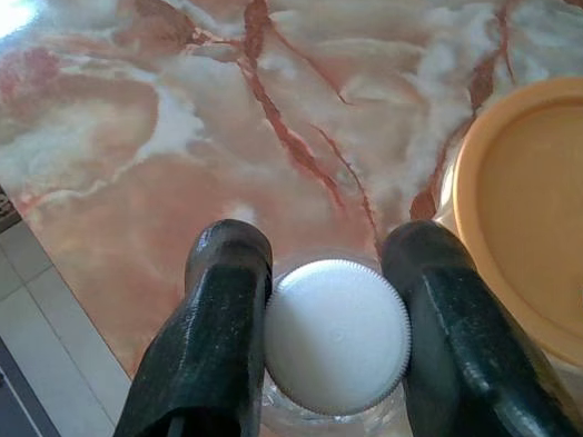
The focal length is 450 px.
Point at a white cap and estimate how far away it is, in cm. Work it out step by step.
Position in the image: (338, 328)
Edge pixels: (337, 259), (337, 414)
Size in the image = 414 - 259 = 155 px
True size ~ 2.6 cm
Depth = focal length * true size / size in the image = 450 * 2.6 / 155 = 7.5 cm
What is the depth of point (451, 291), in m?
0.07
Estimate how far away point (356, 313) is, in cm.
7.9
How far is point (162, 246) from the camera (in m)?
0.22
